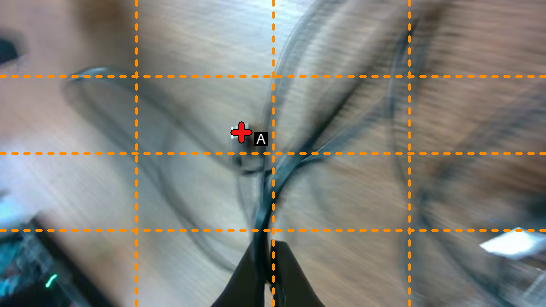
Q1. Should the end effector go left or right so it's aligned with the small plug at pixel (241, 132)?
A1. Left, that's it.

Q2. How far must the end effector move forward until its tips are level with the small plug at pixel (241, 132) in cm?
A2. About 7.9 centimeters.

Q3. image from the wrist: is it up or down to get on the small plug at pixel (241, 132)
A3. The gripper should go up.

